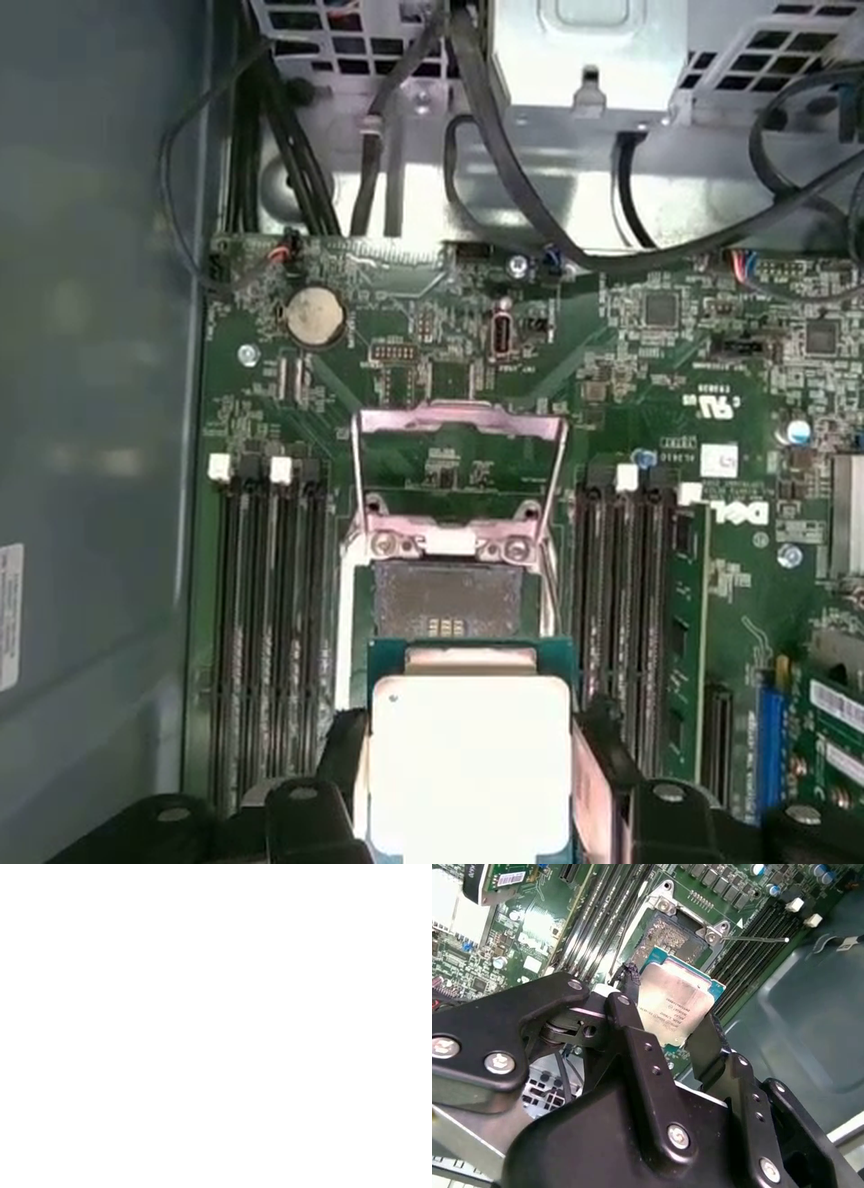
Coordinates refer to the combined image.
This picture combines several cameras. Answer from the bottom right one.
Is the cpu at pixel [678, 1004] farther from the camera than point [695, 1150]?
Yes.
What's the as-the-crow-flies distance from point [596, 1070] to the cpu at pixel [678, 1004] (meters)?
0.067
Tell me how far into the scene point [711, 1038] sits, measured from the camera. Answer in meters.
0.143
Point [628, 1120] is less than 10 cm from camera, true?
Yes.
